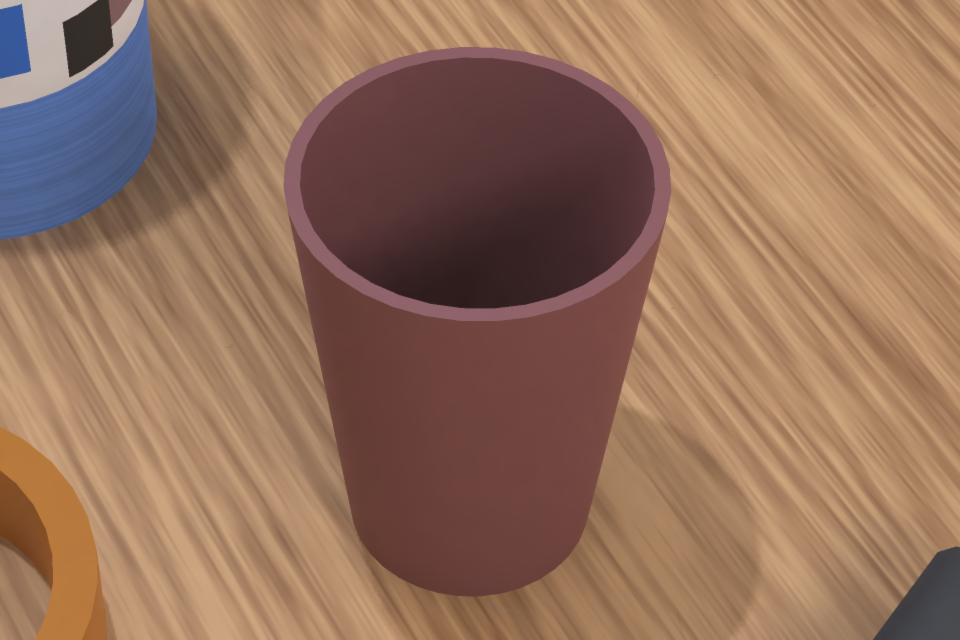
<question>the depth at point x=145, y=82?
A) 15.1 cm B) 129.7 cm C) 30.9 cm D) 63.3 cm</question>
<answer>D</answer>
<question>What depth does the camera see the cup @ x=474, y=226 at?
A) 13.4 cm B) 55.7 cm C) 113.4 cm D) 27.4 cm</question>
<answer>B</answer>
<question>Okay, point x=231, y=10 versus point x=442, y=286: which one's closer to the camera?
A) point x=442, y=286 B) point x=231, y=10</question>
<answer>A</answer>
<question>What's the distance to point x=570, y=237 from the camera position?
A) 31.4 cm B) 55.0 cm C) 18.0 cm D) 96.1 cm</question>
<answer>B</answer>
